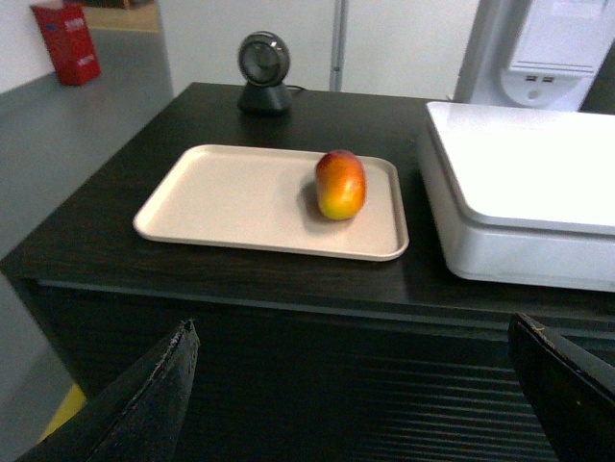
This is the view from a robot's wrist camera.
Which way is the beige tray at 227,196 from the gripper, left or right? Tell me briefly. That's left.
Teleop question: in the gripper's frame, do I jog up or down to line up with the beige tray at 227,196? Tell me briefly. Go down.
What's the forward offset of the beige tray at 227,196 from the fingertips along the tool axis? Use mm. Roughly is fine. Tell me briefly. Something like 380 mm.
